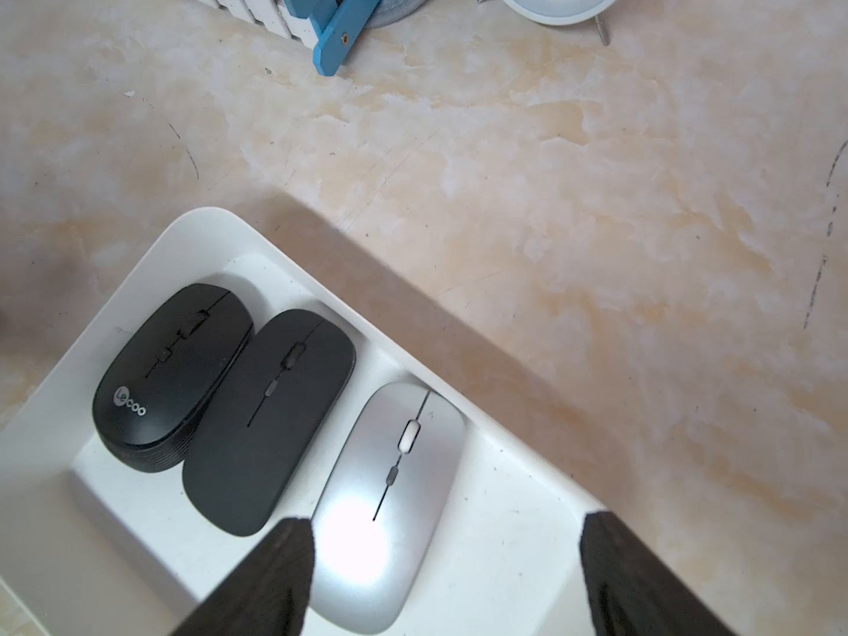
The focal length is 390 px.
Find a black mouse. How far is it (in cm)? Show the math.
Pixel: (287, 377)
Edges: (216, 391), (309, 444)
Size in the image = √((309 - 216)² + (444 - 391)²) = 107 px
Actual size ≈ 5.6 cm
Distance = focal length · actual size / size in the image = 390 · 5.6 / 107 = 20.4 cm
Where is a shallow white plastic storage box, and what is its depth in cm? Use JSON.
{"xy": [92, 536], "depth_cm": 21.7}
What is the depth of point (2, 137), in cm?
27.6
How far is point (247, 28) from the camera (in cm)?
27.9
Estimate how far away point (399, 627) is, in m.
0.200
